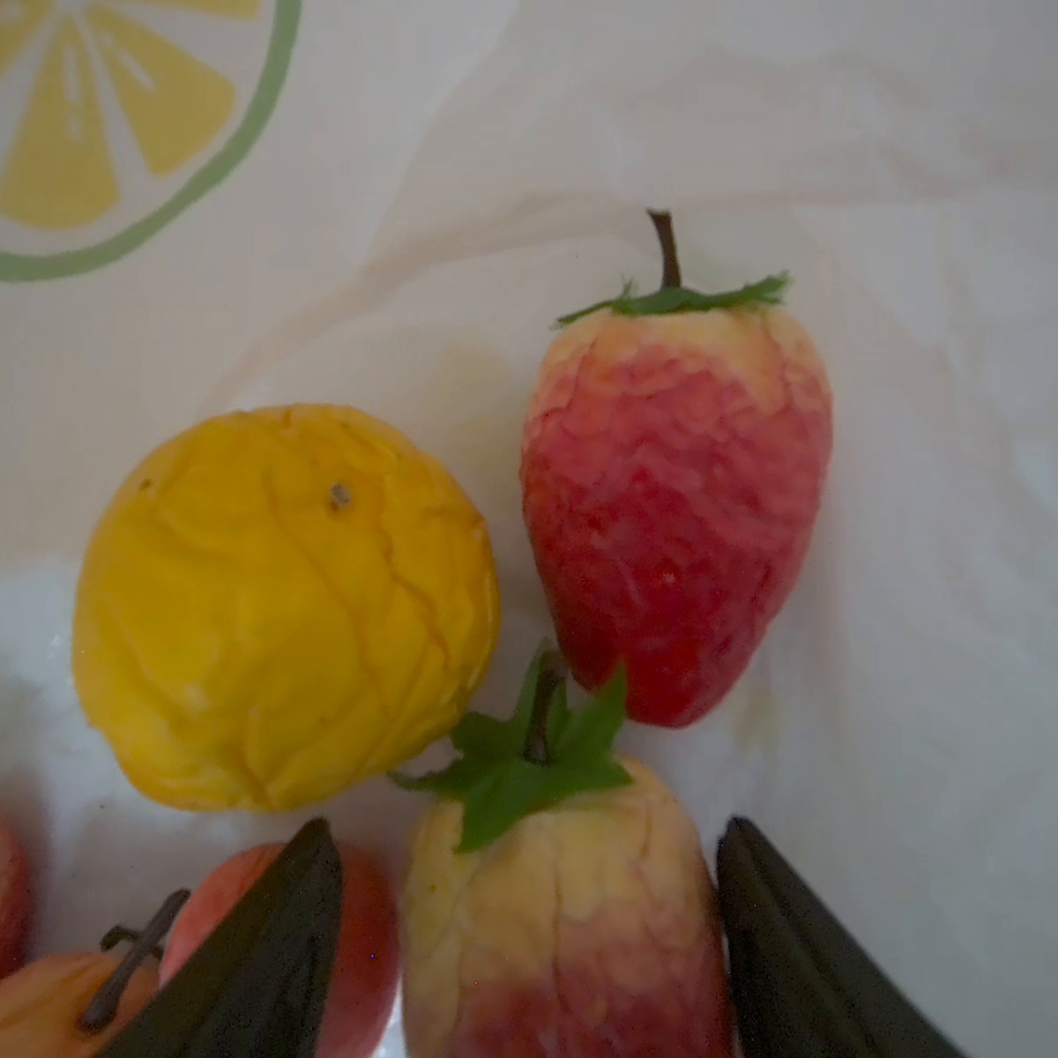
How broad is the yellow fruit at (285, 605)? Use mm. 61 millimeters.
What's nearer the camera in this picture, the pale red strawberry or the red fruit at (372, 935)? The pale red strawberry.
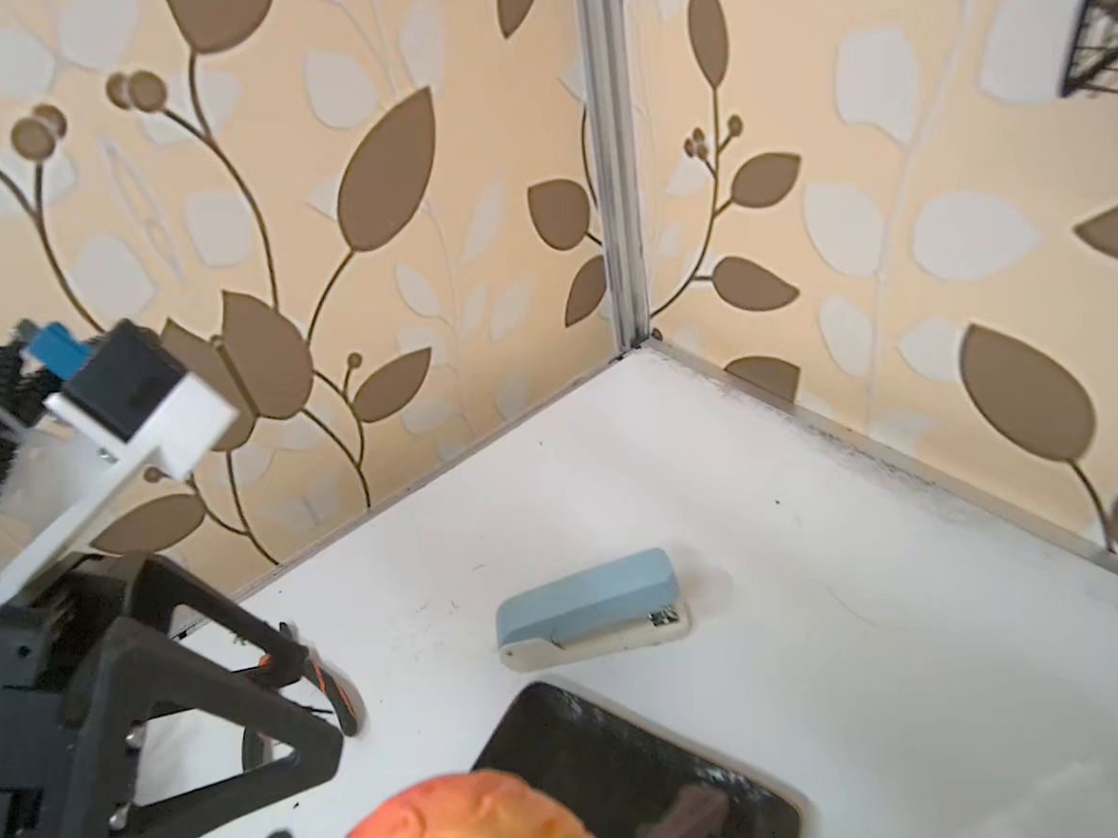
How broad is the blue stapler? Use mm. 69 millimeters.
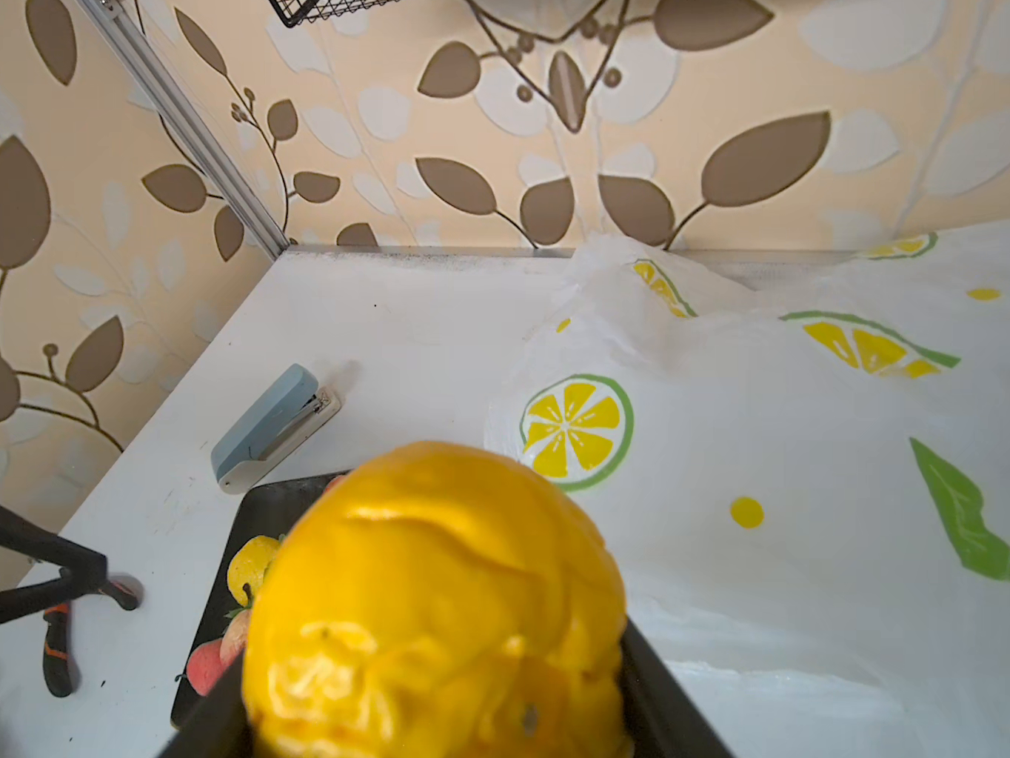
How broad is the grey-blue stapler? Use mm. 66 millimeters.
